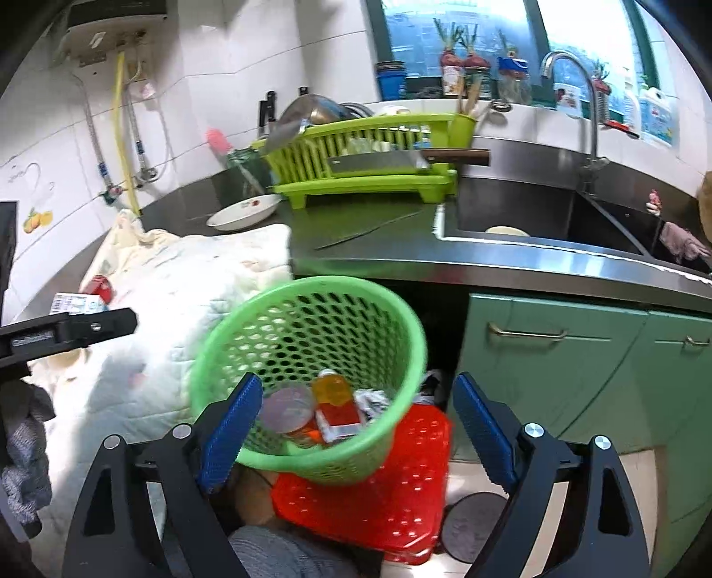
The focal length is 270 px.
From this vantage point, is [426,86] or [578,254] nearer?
[578,254]

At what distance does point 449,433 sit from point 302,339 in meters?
0.305

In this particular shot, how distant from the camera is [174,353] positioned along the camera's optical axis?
271mm

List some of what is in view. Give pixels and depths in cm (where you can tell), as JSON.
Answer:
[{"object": "green dish rack", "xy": [370, 151], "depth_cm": 46.1}, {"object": "tap", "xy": [593, 118]}, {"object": "red crate", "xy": [401, 485], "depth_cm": 36.3}, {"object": "red can", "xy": [100, 285]}, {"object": "round floor drain", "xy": [472, 525]}, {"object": "white dish", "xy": [245, 211]}]

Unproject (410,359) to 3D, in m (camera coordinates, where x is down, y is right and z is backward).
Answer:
(0.054, 0.053, -0.254)

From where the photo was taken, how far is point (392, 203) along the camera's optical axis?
1.721 ft

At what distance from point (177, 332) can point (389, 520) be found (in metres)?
0.401

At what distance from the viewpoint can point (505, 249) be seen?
333 millimetres

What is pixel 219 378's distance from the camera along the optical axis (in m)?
0.315

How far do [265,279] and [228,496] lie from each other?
2.119 feet

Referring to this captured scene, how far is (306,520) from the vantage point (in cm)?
32.9

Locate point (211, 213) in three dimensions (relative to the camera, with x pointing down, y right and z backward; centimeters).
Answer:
(-28.0, -45.2, -74.6)

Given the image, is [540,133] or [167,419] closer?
[167,419]

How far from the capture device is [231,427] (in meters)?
0.079

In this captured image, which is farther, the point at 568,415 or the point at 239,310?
the point at 568,415

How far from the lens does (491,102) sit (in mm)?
521

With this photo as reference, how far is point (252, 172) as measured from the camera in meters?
0.720

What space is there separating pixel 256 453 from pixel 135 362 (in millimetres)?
194
